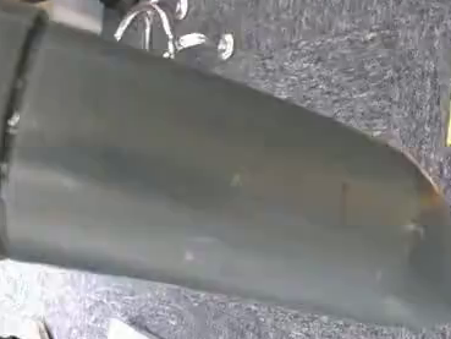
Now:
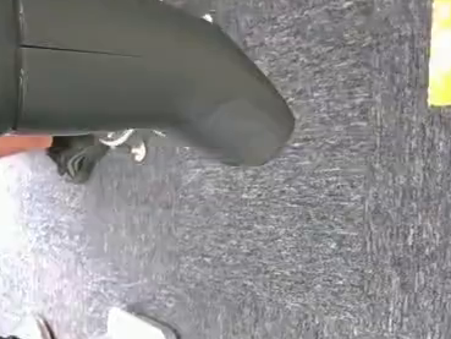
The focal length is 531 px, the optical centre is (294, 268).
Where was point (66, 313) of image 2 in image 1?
[67, 320]
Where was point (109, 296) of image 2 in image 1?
[111, 307]
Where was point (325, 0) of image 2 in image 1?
[348, 30]
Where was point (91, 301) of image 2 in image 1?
[93, 310]
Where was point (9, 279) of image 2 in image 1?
[12, 280]
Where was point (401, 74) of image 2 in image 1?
[421, 110]
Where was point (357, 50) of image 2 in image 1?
[378, 82]
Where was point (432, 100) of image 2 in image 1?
out of view
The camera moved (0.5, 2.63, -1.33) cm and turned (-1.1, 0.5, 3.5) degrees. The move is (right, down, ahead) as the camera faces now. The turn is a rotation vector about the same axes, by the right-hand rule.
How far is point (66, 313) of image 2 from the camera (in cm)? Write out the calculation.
Same point in image 1: (67, 320)
Lens distortion: small
Corrected for the turn = (67, 320) rotated by (1.1, -0.5, -3.5) degrees = (65, 324)
Parallax in y = 324 - 313 = 11 px
Pixels from centre = 324 - 268 = 56 px
Depth = (focal length * move down - pixels from centre * move ahead) / parallax = (531 * 2.63 - 56 * (-1.33)) / 11 = (1396.53 - (-74.48)) / 11 = 1471.01 / 11 = 133.7 cm
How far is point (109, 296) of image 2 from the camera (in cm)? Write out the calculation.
Same point in image 1: (111, 307)
Lens distortion: small
Corrected for the turn = (111, 307) rotated by (1.1, -0.5, -3.5) degrees = (108, 308)
Parallax in y = 308 - 296 = 12 px
Pixels from centre = 308 - 268 = 40 px
Depth = (focal length * move down - pixels from centre * move ahead) / parallax = (531 * 2.63 - 40 * (-1.33)) / 12 = (1396.53 - (-53.2)) / 12 = 1449.73 / 12 = 120.8 cm
